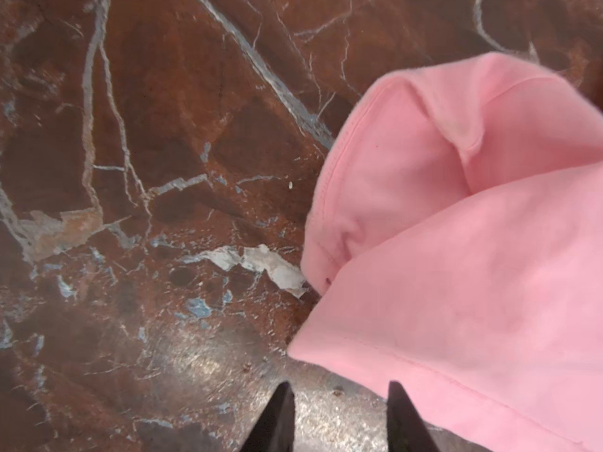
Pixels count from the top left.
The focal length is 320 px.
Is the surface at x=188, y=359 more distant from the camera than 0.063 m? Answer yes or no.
yes

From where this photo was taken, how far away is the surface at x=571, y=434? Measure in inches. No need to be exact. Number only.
5

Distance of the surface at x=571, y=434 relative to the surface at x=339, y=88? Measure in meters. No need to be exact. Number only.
0.18

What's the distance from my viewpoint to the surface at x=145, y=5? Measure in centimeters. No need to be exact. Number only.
15

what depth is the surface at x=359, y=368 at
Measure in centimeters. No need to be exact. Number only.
14

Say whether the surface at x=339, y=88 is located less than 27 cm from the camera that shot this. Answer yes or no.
yes

